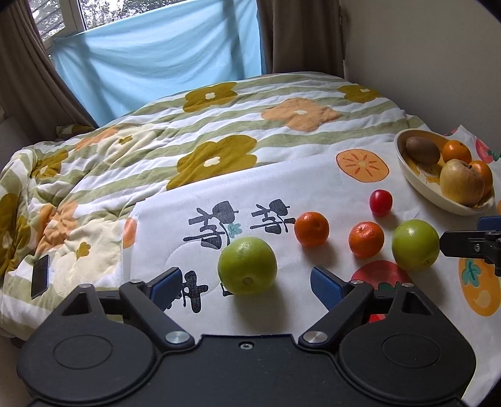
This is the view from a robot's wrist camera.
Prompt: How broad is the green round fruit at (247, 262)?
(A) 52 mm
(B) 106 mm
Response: (A)

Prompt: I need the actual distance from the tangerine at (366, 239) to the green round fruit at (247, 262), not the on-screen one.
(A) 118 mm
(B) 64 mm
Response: (A)

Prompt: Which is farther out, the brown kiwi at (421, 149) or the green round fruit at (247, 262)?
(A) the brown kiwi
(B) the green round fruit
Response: (A)

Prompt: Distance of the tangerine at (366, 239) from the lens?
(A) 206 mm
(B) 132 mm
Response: (A)

